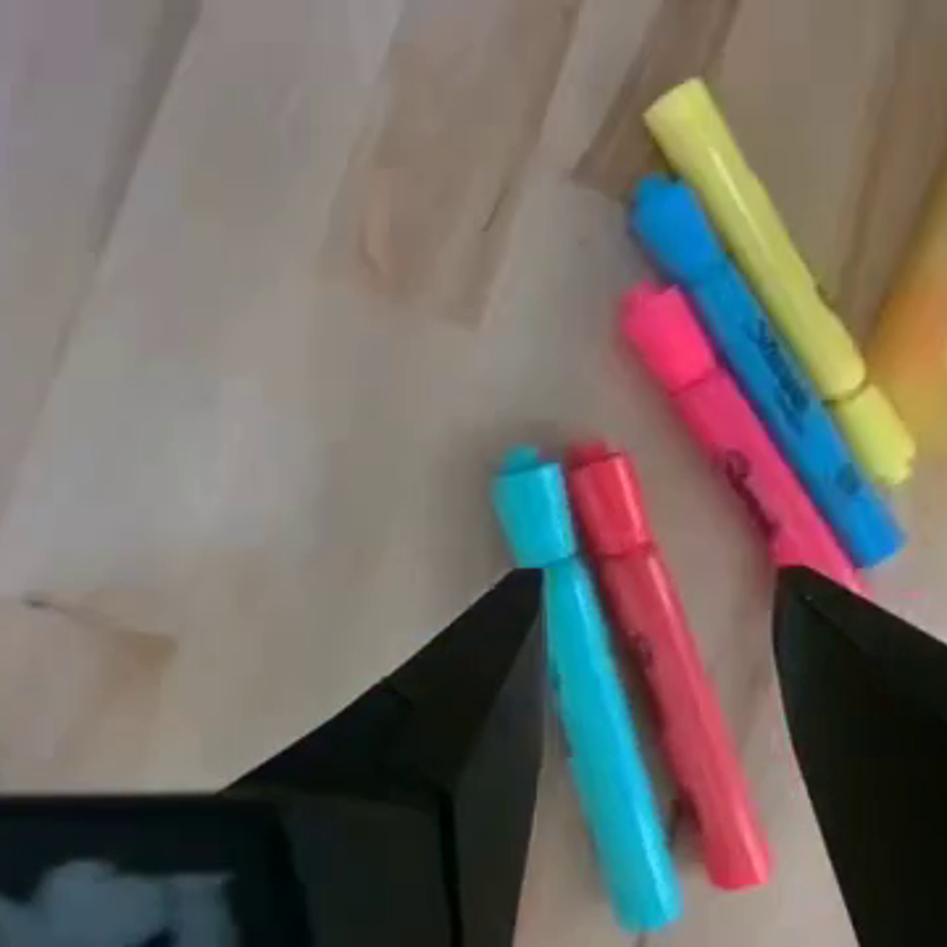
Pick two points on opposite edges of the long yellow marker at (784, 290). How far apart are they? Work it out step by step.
Real size ≈ 12.2 cm
Edge pixels: (669, 94), (896, 482)
Size in the image = √((896 - 669)² + (482 - 94)²) = 450 px
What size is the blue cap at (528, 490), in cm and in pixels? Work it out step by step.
Real size ≈ 3.0 cm
Edge pixels: (518, 448), (546, 563)
Size in the image = √((546 - 518)² + (563 - 448)²) = 118 px
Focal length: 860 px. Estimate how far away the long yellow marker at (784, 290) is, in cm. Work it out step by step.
Distance from the camera = focal length · real size / size in the image = 860 · 12.2 / 450 = 23.3 cm
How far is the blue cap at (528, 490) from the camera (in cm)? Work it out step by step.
Distance from the camera = focal length · real size / size in the image = 860 · 3.0 / 118 = 21.9 cm
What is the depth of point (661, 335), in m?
0.222
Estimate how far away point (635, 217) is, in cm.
22.7
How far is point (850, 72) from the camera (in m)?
0.262
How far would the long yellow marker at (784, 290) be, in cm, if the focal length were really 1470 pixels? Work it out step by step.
Distance from the camera = focal length · real size / size in the image = 1470 · 12.2 / 450 = 39.9 cm
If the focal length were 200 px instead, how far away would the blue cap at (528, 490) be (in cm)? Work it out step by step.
Distance from the camera = focal length · real size / size in the image = 200 · 3.0 / 118 = 5.1 cm
